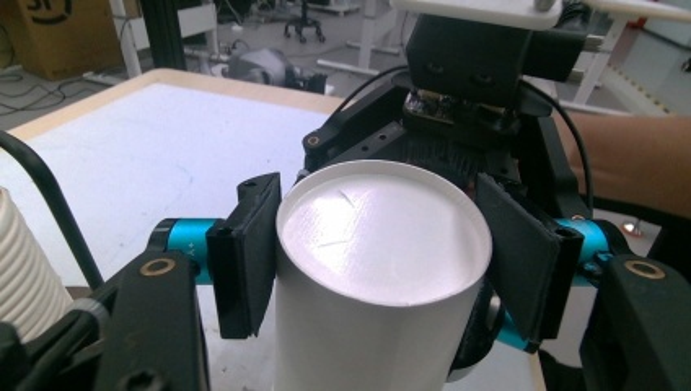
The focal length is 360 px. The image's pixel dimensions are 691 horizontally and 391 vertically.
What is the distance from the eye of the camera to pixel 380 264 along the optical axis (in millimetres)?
79

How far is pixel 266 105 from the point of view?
0.52m

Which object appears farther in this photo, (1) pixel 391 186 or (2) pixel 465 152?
(2) pixel 465 152

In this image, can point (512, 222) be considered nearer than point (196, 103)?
Yes

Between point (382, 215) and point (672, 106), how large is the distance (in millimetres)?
3574

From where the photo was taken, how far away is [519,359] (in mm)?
230

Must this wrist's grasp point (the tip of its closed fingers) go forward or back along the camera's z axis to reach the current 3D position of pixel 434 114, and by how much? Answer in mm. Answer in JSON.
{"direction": "forward", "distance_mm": 37}

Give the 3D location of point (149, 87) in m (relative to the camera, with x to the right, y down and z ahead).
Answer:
(-0.297, -0.163, 0.530)

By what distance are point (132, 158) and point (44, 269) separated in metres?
0.25

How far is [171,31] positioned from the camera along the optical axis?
119.5 centimetres

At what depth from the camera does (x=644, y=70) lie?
3.24 m

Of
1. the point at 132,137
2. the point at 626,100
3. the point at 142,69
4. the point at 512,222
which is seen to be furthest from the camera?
the point at 626,100

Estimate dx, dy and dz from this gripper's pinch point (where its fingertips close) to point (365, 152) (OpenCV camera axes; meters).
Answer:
(-0.001, -0.026, 0.039)

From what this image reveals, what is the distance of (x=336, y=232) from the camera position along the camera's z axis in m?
0.09

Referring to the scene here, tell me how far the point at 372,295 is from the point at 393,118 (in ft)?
0.38

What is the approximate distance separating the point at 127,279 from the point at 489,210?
8.1 centimetres

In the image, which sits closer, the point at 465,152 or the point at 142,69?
the point at 465,152

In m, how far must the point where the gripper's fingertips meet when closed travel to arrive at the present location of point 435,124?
0.06

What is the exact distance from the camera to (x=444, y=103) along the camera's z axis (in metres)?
0.15

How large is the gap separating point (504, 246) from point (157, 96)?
544 mm

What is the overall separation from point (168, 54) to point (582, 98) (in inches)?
118.65

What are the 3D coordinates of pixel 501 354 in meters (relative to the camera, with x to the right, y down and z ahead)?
(0.102, 0.105, 0.231)

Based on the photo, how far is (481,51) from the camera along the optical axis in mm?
122

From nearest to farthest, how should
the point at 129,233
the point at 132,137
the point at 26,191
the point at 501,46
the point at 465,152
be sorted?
the point at 501,46, the point at 465,152, the point at 129,233, the point at 26,191, the point at 132,137

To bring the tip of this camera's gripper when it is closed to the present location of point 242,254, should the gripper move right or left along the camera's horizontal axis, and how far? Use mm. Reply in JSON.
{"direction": "left", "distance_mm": 31}

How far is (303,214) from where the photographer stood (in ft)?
0.29

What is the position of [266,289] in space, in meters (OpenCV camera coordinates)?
(-0.019, 0.022, 0.084)
